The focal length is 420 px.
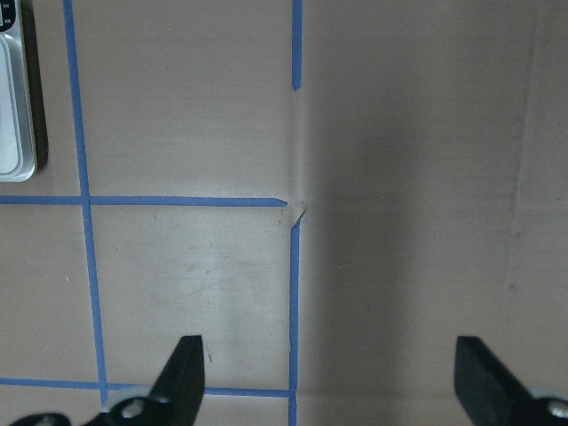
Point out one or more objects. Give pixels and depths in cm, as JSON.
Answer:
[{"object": "scale", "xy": [17, 133], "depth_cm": 42.7}]

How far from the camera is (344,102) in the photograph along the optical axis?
1.415ft

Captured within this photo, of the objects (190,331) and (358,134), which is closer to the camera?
(358,134)

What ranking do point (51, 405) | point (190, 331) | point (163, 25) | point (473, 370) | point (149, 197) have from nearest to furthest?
point (473, 370)
point (163, 25)
point (149, 197)
point (190, 331)
point (51, 405)

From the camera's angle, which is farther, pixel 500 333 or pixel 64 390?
pixel 64 390

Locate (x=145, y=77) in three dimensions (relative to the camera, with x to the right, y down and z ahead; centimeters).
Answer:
(-15.3, -14.0, 43.3)

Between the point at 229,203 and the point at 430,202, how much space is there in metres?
0.221

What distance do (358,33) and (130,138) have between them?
0.262m

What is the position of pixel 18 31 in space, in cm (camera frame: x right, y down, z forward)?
(-27.7, -18.3, 41.8)

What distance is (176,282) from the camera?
484 mm

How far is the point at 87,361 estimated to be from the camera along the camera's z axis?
512mm

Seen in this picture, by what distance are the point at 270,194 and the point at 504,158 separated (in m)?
0.252

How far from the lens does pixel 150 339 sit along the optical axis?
50.2 centimetres

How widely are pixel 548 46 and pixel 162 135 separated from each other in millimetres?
403

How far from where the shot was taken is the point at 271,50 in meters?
0.422

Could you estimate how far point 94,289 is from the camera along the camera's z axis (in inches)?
19.30

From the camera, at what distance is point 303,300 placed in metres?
0.483

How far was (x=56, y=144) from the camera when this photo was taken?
0.453 m
